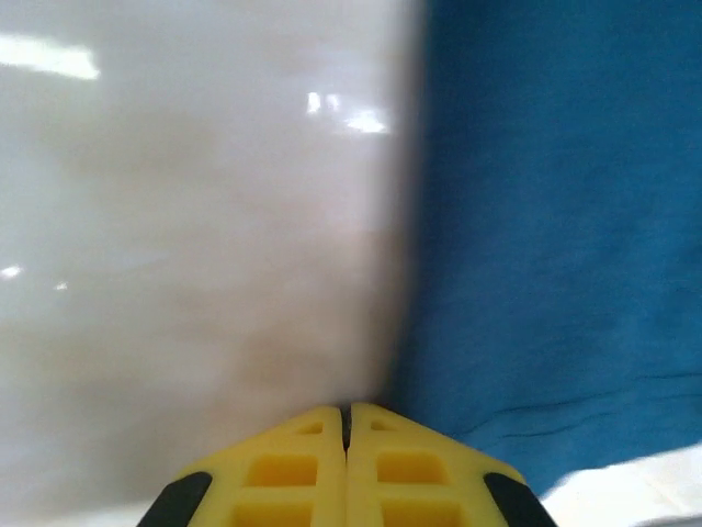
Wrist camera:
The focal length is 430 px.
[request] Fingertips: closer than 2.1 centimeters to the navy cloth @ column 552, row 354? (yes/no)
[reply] No.
